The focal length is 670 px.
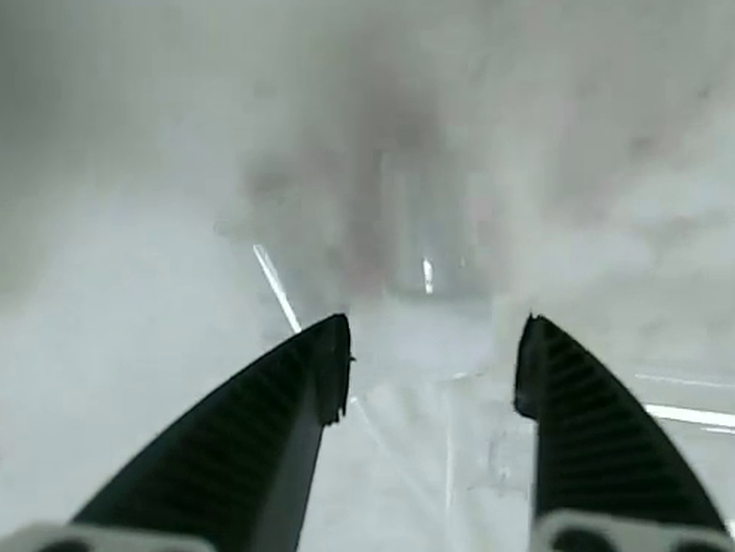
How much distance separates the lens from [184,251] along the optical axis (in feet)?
0.512

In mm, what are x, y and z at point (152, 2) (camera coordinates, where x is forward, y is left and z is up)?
(127, 41, 52)

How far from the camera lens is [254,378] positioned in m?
0.118

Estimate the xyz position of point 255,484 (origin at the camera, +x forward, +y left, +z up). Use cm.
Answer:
(9.4, 1.5, -2.8)

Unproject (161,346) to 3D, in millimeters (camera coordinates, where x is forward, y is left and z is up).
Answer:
(168, 51, -17)

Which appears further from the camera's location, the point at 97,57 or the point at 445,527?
the point at 445,527

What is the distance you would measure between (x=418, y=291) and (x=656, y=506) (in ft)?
0.275

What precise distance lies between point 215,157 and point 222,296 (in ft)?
0.114

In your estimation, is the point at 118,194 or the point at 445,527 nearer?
the point at 118,194

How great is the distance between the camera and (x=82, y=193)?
0.150 meters

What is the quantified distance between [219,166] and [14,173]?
0.044 metres

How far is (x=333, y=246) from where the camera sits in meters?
0.156

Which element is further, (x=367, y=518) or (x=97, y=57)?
(x=367, y=518)

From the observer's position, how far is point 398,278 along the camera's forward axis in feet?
0.523

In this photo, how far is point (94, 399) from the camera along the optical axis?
177mm

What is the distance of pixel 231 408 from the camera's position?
110 millimetres

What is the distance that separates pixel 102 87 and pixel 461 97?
0.073 metres

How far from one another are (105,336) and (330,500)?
0.251 ft

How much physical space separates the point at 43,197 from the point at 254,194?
4.6cm

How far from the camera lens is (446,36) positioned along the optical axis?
13.1 centimetres

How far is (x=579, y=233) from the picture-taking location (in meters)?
0.152
